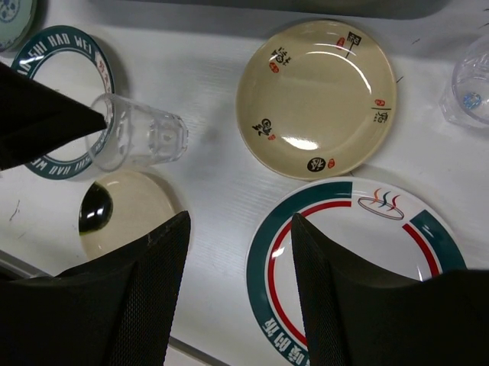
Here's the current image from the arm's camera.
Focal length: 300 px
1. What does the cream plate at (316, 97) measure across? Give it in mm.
151 millimetres
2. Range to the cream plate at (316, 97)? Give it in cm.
30 centimetres
